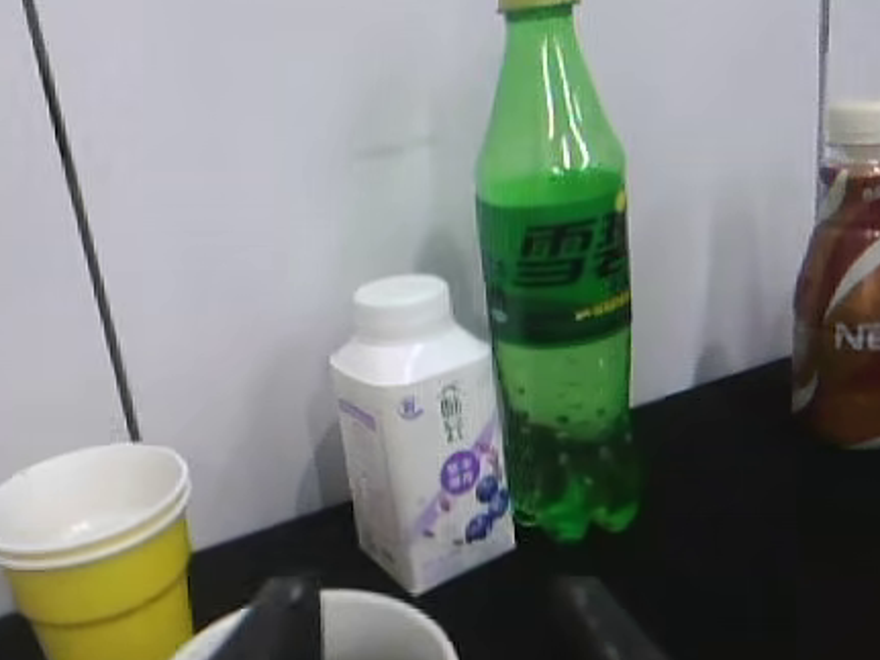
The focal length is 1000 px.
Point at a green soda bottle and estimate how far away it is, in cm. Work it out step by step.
Pixel: (558, 270)
Edges: (479, 251), (628, 245)
Span in the image = sqrt((628 - 479)^2 + (251 - 245)^2) = 149 px
Actual span ≈ 5.8 cm
Depth = focal length * actual span / span in the image = 1000 * 5.8 / 149 = 38.9 cm
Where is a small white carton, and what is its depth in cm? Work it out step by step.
Pixel: (425, 436)
Edges: (395, 277), (446, 581)
Span in the image = sqrt((446 - 395)^2 + (581 - 277)^2) = 308 px
Actual span ≈ 12.5 cm
Depth = focal length * actual span / span in the image = 1000 * 12.5 / 308 = 40.6 cm
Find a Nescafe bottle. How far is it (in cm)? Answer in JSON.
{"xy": [854, 280], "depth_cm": 45.2}
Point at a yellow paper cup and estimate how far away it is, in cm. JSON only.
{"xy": [94, 581], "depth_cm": 32.2}
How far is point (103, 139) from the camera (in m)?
0.390
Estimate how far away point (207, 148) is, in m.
0.408
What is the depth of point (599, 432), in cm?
41.6
